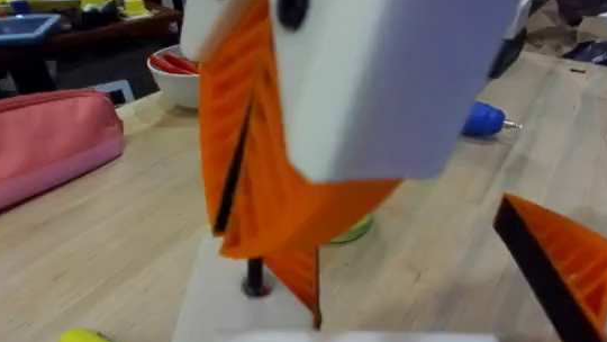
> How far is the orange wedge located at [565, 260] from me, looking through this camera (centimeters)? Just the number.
10.8
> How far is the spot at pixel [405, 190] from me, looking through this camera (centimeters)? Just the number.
47.4
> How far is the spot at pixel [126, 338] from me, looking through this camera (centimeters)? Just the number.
32.1
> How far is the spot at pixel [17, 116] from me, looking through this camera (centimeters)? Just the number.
46.9
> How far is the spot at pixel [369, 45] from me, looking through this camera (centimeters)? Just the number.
7.3
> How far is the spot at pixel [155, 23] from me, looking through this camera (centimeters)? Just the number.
152.1
